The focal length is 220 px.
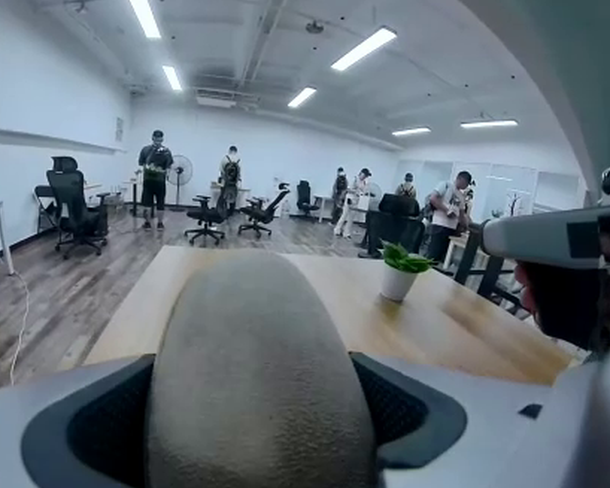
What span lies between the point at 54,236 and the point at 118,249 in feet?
4.084

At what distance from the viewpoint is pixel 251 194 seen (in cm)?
573.8

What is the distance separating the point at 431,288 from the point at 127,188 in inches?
241.36

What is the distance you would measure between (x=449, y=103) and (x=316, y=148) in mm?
3667

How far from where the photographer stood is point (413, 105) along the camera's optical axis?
5350 millimetres

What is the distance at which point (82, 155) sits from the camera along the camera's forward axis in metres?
2.595

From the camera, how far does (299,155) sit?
6019 mm

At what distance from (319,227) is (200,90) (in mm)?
4554

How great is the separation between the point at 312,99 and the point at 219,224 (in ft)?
13.945

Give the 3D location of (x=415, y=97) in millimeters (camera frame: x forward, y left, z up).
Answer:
(4888, -2856, 3549)

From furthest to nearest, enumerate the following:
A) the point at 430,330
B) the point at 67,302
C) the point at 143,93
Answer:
the point at 143,93
the point at 67,302
the point at 430,330

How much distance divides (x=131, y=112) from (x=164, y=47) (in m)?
2.323

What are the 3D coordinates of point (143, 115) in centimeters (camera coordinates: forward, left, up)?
(420.0, 386.6, 327.8)

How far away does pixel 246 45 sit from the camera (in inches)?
123.11

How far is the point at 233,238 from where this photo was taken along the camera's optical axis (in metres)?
3.582

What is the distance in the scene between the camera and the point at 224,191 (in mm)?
3214

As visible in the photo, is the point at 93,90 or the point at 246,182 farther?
the point at 246,182

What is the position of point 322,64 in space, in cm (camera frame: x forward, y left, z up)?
(398.7, -51.7, 369.3)

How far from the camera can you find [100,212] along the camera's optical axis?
2.045 metres

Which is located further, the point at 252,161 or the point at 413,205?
the point at 252,161

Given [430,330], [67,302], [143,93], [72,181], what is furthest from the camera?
[143,93]

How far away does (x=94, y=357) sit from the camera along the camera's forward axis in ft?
0.730

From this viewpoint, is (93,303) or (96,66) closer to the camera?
(93,303)
